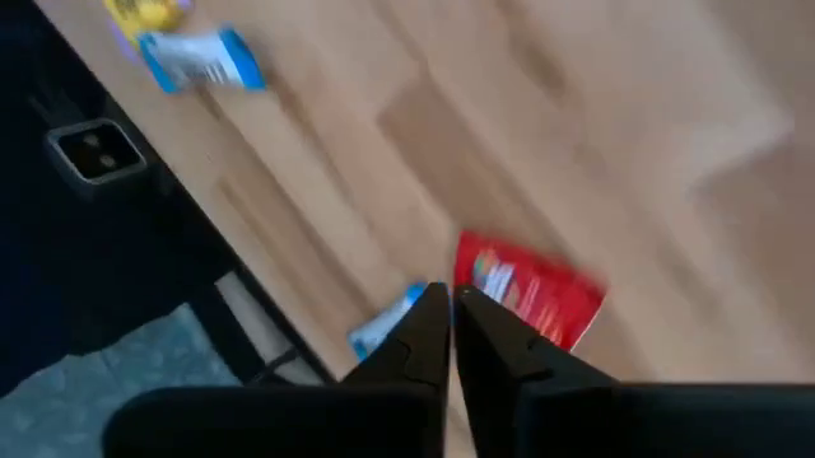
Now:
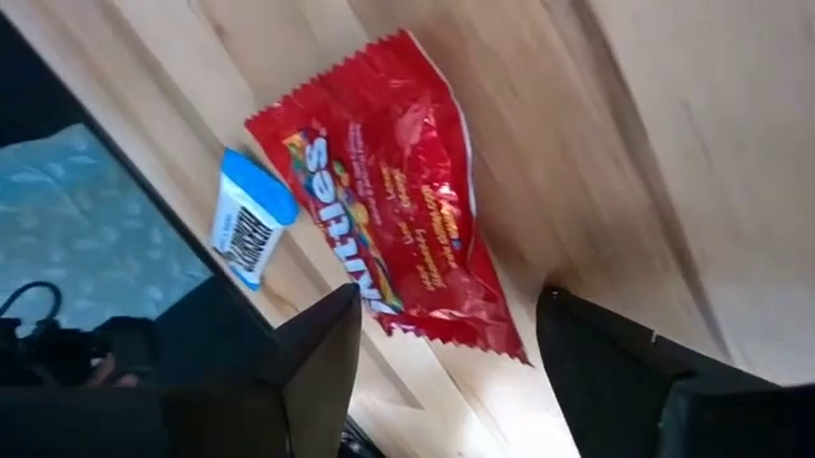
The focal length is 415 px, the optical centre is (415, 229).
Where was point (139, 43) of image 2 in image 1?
[316, 234]
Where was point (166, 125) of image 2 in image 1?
[318, 274]
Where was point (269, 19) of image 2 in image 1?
[403, 223]
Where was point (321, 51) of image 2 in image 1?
[428, 234]
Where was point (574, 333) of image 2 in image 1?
on the gripper
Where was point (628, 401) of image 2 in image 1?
on the gripper
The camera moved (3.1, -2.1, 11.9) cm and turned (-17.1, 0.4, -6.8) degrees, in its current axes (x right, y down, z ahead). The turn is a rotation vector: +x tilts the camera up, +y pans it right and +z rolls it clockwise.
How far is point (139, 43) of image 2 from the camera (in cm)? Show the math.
Same point in image 1: (316, 234)
Lens distortion: small
Without the rotation = (316, 234) rotated by (17.1, -0.4, 6.8) degrees = (316, 94)
Parallax in x = 316 - 139 = 177 px
Pixels from centre = 316 - 415 = -99 px
Depth = (focal length × move right - pixels from centre × move ahead) / parallax = (415 × 3.1 - (-99) × 11.9) / 177 = (1286.5 - (-1178.1)) / 177 = 2464.6 / 177 = 13.9 cm
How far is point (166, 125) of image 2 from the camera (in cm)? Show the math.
Same point in image 1: (318, 274)
Lens distortion: small
Without the rotation = (318, 274) rotated by (17.1, -0.4, 6.8) degrees = (316, 137)
Parallax in x = 316 - 166 = 150 px
Pixels from centre = 316 - 415 = -99 px
Depth = (focal length × move right - pixels from centre × move ahead) / parallax = (415 × 3.1 - (-99) × 11.9) / 150 = (1286.5 - (-1178.1)) / 150 = 2464.6 / 150 = 16.4 cm
